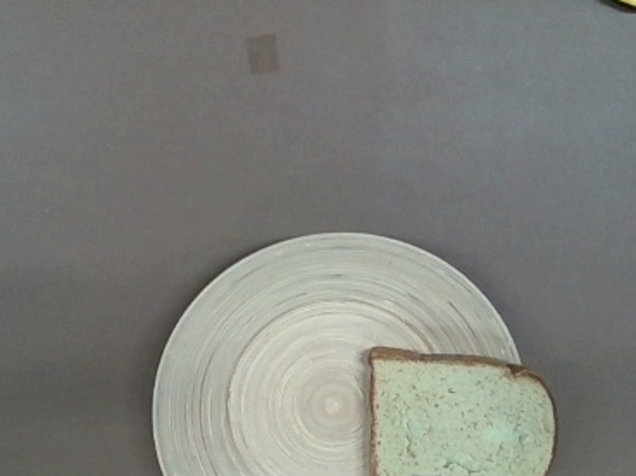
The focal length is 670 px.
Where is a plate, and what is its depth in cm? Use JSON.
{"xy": [262, 371], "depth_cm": 56.5}
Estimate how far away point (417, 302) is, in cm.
54.0
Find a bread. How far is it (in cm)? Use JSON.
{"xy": [469, 421], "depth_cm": 52.3}
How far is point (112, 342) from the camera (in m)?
0.575
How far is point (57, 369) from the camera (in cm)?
57.7
